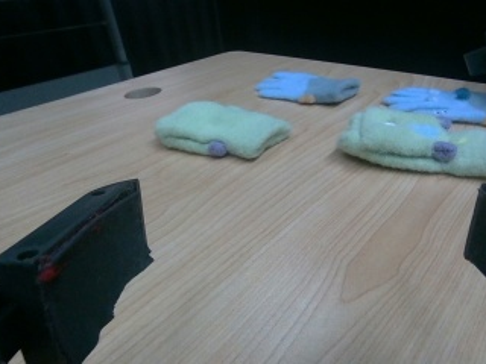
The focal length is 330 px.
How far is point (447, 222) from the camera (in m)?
0.20
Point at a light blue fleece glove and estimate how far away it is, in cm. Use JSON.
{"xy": [299, 87], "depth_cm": 39.6}
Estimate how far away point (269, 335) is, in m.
0.14
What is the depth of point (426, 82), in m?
0.41
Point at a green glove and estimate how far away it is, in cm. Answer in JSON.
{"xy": [213, 129], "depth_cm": 28.5}
